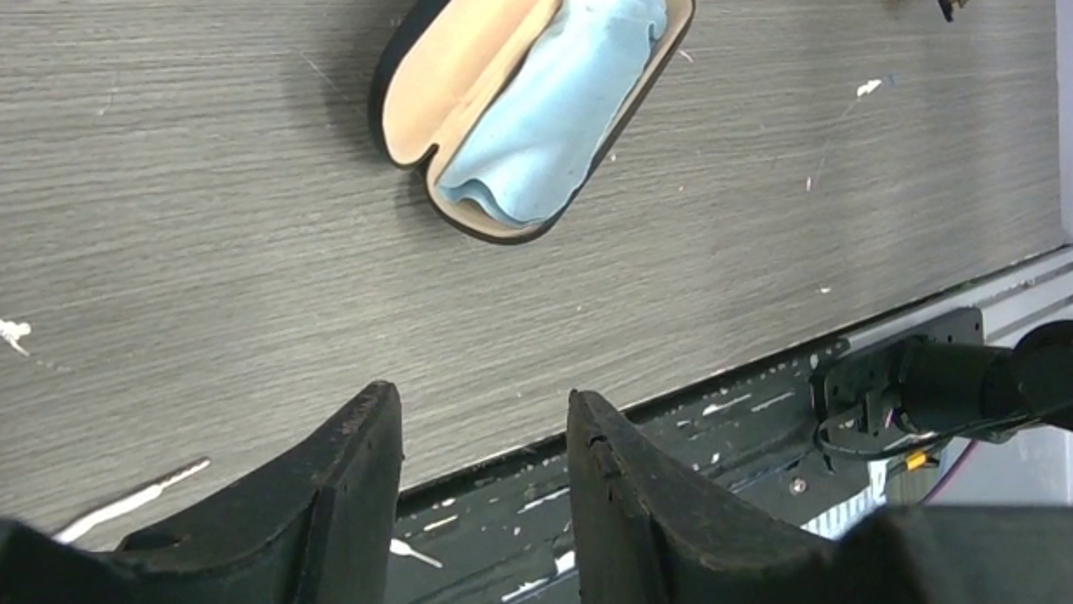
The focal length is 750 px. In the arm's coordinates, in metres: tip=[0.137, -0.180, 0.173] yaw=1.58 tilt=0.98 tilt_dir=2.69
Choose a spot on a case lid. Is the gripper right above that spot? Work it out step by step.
Case lid: pixel (486, 7)
Where the gripper would land: (251, 348)
Error right in the picture ≈ 0.087 m
Error up in the picture ≈ 0.136 m
Picture right, in the arm's axes = (cos(yaw), sin(yaw)) = (cos(1.58), sin(1.58)) = (-0.009, 1.000)
Picture up, in the arm's axes = (-sin(yaw), cos(yaw)) = (-1.000, -0.009)
Move = error right · picture right + error up · picture up = 0.087 · (-0.009, 1.000) + 0.136 · (-1.000, -0.009) = (-0.137, 0.086) m
Target = tip + move = (0.137, -0.180) + (-0.137, 0.086) = (0.000, -0.094) m
Length of the move = √((-0.137)² + 0.086²) = 0.162 m
Lined up (within 0.02 m)? 0.162 ≥ 0.02, so no
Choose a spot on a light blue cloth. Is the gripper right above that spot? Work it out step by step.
Light blue cloth: pixel (517, 169)
Where the gripper would land: (251, 348)
Error right in the picture ≈ 0.099 m
Error up in the picture ≈ 0.071 m
Picture right, in the arm's axes = (cos(yaw), sin(yaw)) = (cos(1.58), sin(1.58)) = (-0.009, 1.000)
Picture up, in the arm's axes = (-sin(yaw), cos(yaw)) = (-1.000, -0.009)
Move = error right · picture right + error up · picture up = 0.099 · (-0.009, 1.000) + 0.071 · (-1.000, -0.009) = (-0.072, 0.098) m
Target = tip + move = (0.137, -0.180) + (-0.072, 0.098) = (0.065, -0.082) m
Length of the move = √((-0.072)² + 0.098²) = 0.122 m
Lined up (within 0.02 m)? 0.122 ≥ 0.02, so no
